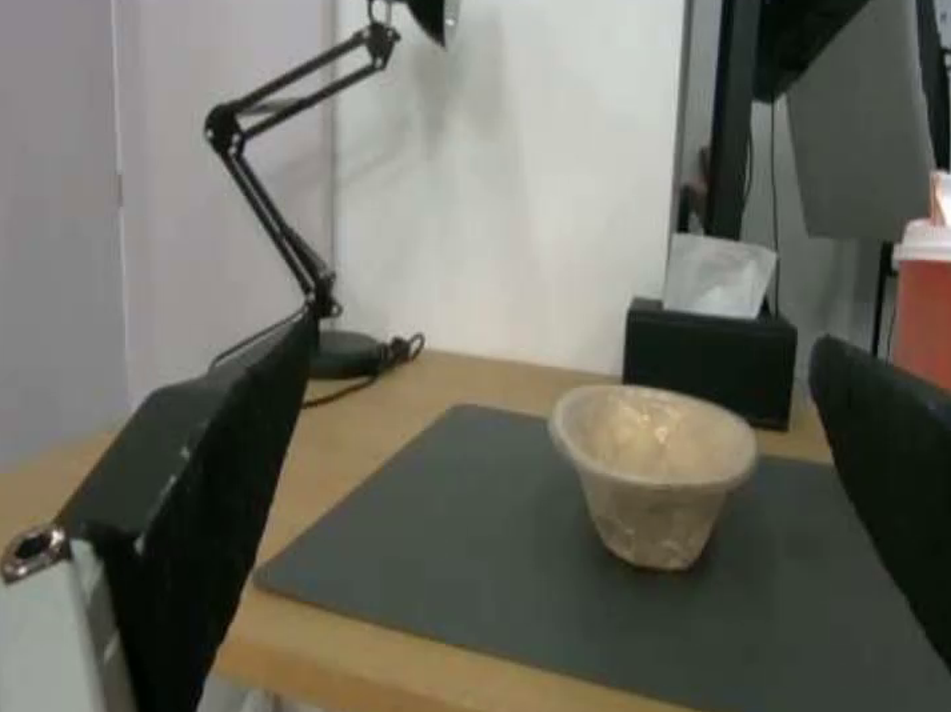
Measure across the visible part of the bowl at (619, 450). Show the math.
Real size ~ 13.9 cm
Edge pixels: (554, 410), (720, 512)
Size in the image = sqrt((720 - 554)**2 + (512 - 410)**2) = 195 px
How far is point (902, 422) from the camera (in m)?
0.102
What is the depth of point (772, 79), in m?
1.122
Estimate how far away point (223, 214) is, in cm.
110.8
